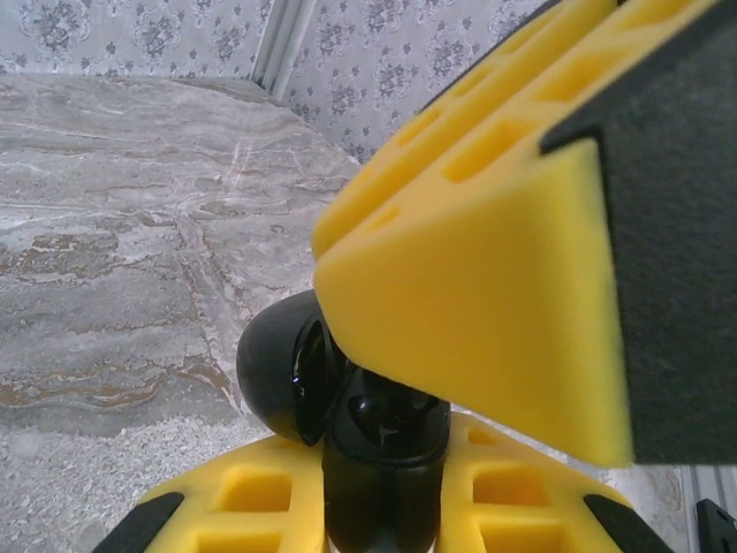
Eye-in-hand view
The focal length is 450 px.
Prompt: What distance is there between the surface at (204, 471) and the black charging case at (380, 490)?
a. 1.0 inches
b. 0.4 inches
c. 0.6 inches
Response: a.

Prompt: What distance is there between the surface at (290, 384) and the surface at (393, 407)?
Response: 0.7 inches

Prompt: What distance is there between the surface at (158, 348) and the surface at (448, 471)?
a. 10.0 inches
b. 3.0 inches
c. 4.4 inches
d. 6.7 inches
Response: a.

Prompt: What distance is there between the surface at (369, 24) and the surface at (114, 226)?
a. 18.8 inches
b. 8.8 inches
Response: a.

